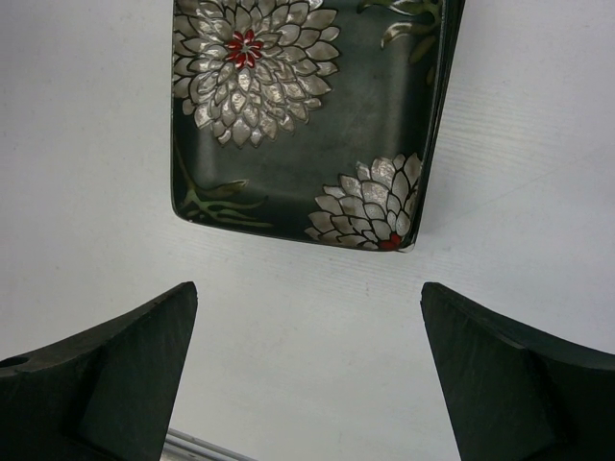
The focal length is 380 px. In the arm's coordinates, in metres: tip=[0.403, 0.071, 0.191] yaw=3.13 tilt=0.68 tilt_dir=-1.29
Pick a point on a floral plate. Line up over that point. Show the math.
Floral plate: at (299, 125)
Where the gripper would land: (349, 231)
Error right in the image ≈ -0.039 m
Error up in the image ≈ 0.077 m
Image right, in the arm's axes = (cos(yaw), sin(yaw)) = (cos(3.13), sin(3.13)) = (-1.000, 0.012)
Image up, in the arm's axes = (-sin(yaw), cos(yaw)) = (-0.012, -1.000)
Move = error right * image right + error up * image up = -0.039 * (-1.000, 0.012) + 0.077 * (-0.012, -1.000) = (0.038, -0.077) m
Goal = tip + move = (0.403, 0.071) + (0.038, -0.077) = (0.441, -0.006) m
Length of the move = sqrt(0.038^2 + (-0.077)^2) = 0.086 m
Lined up before moving (within 0.02 m)? 0.086 >= 0.02, so no
